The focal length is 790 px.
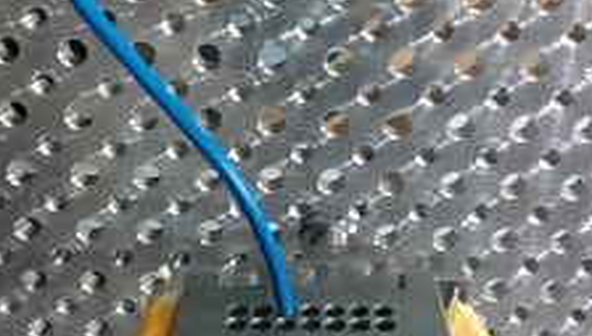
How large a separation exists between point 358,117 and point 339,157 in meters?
0.015

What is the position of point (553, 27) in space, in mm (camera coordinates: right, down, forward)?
(77, -42, 242)

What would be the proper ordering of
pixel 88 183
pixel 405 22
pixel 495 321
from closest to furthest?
pixel 405 22 < pixel 88 183 < pixel 495 321

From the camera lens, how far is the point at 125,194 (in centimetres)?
26.2

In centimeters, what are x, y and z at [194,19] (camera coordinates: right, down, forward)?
(-3.0, -4.4, 23.9)

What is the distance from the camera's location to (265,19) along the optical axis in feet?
0.787

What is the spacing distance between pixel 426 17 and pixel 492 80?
2.9 cm

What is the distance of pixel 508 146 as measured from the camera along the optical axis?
25.7 cm

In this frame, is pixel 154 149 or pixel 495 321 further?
pixel 495 321

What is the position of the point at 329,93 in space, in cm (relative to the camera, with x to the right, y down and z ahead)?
(1.0, -2.3, 24.9)

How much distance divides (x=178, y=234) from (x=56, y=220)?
4.0 centimetres

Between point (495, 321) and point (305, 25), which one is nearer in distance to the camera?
point (305, 25)

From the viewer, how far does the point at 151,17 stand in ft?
0.785

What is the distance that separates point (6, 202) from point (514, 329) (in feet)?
0.595

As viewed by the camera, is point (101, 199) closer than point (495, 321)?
Yes

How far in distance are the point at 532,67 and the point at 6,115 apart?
16.4cm

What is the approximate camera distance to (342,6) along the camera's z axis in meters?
0.239

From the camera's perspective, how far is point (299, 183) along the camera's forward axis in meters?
0.261

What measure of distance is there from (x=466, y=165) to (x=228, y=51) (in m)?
0.085

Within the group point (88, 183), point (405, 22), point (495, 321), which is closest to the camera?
point (405, 22)

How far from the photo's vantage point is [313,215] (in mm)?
265

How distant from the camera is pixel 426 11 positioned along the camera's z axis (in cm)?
23.9

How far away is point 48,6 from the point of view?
9.35 inches
